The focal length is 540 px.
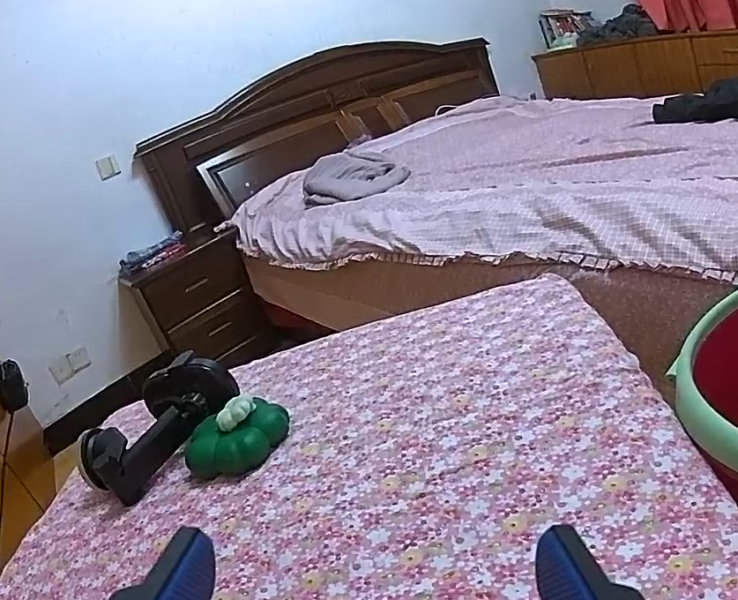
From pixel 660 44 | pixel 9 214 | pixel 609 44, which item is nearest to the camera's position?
pixel 9 214

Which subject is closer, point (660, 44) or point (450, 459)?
point (450, 459)

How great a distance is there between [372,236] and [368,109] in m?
1.458

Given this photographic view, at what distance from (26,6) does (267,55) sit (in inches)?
45.74

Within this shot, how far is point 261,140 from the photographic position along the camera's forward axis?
231.1cm

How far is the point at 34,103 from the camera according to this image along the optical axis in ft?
6.010

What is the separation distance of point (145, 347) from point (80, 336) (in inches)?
11.54

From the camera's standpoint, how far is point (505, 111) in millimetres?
2477

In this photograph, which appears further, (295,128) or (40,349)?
(295,128)

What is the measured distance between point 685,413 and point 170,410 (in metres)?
0.416

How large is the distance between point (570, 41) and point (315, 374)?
3.476m

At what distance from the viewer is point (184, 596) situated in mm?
88

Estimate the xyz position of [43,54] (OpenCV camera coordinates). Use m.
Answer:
(-1.342, -1.099, 1.818)

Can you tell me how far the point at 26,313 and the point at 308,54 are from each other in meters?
1.745

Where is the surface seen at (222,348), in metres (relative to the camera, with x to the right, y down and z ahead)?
(-0.562, 0.175, 2.025)

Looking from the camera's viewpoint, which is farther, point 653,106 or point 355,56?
point 355,56

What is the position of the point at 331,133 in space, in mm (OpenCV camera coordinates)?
(-172, -790, 2478)

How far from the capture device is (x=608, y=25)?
9.066ft

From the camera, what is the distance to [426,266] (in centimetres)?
115.5

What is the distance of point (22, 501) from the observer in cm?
116.4

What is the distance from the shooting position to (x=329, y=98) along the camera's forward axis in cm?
251.0

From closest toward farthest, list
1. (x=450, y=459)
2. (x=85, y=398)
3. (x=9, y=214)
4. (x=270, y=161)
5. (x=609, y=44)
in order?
(x=450, y=459), (x=9, y=214), (x=85, y=398), (x=270, y=161), (x=609, y=44)

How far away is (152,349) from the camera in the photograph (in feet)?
7.272
